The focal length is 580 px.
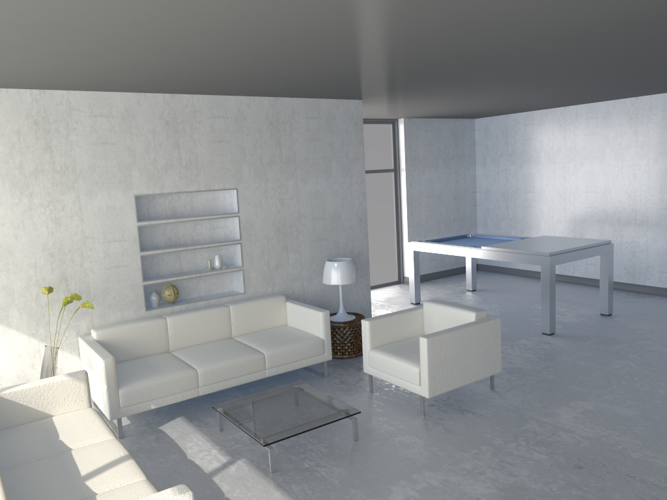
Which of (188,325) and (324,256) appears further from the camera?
(324,256)

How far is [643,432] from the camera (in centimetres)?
374

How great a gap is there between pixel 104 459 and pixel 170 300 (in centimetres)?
224

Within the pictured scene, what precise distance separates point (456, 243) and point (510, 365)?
2.53 m

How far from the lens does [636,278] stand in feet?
24.6

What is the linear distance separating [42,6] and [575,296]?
6.93 m

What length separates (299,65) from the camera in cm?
390

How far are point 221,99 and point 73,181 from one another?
1448mm

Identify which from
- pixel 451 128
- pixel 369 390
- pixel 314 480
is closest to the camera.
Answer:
pixel 314 480

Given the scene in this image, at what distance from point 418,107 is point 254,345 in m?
3.77

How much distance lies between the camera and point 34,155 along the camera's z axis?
4.33 m

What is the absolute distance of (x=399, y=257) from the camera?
8.90m

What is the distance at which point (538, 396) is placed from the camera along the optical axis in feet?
14.4

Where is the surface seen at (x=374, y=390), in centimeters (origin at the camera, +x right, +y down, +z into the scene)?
(34, 114, 468)

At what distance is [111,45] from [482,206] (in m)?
7.37

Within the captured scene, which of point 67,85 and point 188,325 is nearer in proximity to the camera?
point 67,85

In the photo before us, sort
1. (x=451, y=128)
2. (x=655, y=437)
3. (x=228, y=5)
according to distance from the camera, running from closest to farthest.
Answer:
(x=228, y=5) → (x=655, y=437) → (x=451, y=128)

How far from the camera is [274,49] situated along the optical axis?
3369 mm

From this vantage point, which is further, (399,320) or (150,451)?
(399,320)

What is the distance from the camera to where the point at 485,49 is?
3681 millimetres

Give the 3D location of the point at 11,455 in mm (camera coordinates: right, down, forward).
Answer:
(-1710, 1091, 3066)

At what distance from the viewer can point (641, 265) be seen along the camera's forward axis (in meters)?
7.43

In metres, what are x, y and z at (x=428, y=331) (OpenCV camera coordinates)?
(0.80, 0.69, 4.84)
